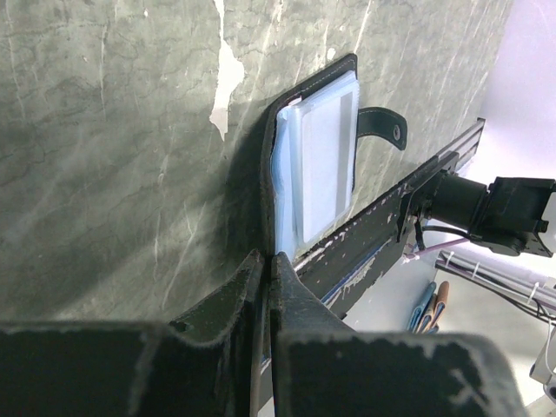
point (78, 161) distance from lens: 119 mm
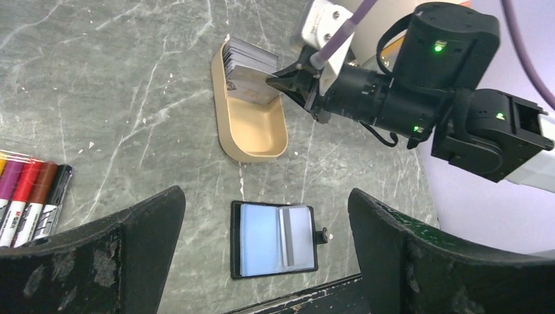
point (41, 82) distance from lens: 305 mm
